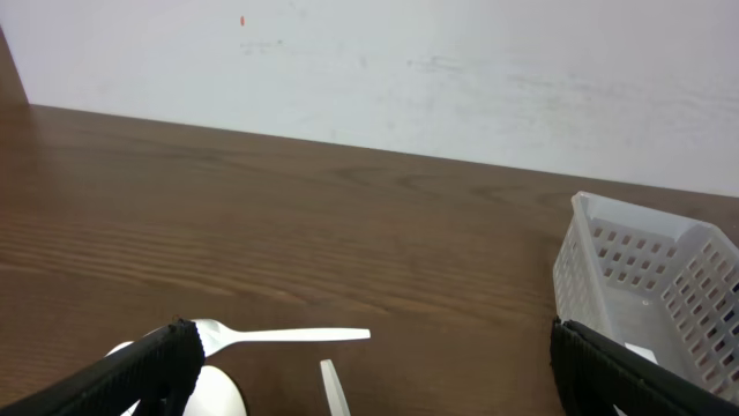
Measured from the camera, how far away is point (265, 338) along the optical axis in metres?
0.28

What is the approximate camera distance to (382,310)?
12.78 inches

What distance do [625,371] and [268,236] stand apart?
1.175 ft

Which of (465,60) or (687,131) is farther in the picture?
(687,131)

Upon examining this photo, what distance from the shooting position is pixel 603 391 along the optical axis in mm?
73

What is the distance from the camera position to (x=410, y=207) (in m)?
0.47

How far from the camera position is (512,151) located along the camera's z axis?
1.993 ft

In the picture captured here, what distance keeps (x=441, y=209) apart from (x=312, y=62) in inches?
11.31

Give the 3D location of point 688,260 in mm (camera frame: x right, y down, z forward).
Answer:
(264, 43, 310)

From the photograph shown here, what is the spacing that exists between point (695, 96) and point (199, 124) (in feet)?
2.50

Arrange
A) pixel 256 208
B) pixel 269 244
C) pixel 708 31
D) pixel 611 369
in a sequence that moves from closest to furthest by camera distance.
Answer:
pixel 611 369 → pixel 269 244 → pixel 256 208 → pixel 708 31

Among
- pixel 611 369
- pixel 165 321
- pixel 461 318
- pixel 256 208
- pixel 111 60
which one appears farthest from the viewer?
pixel 111 60

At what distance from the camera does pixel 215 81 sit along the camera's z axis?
57.2 centimetres

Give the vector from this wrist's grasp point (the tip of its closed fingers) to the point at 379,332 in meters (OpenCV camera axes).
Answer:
(0.007, 0.066, 0.209)

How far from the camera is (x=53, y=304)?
286 mm

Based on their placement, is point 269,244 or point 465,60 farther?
point 465,60

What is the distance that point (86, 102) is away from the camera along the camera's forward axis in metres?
0.60

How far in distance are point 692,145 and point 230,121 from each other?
73.6 cm

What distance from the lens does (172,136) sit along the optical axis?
1.835 feet

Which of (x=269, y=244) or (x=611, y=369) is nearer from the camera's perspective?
(x=611, y=369)

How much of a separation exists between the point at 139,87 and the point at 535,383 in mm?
658

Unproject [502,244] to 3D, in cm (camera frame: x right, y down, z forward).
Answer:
(15.0, 4.1, 43.1)

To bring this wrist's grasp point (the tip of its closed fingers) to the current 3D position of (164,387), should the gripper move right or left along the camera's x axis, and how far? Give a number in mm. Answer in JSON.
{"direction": "left", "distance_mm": 45}

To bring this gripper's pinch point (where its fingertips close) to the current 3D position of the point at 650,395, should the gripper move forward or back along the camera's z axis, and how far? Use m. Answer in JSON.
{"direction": "back", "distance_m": 0.035}

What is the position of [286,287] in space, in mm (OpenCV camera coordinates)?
(-76, 70, 333)

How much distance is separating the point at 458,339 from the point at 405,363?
0.175 feet

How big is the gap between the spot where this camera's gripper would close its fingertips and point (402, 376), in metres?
0.20
